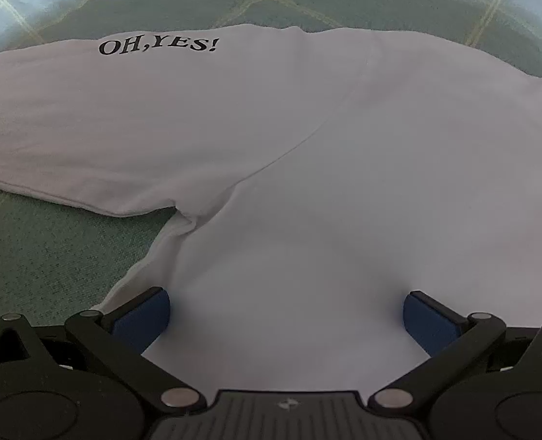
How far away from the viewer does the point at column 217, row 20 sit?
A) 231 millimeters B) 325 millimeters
A
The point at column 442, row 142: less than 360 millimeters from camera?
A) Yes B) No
A
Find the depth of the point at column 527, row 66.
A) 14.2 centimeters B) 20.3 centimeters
B
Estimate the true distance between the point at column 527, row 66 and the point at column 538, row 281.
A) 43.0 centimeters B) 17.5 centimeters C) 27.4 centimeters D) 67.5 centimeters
B
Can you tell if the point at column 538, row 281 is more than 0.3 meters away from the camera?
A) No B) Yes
A
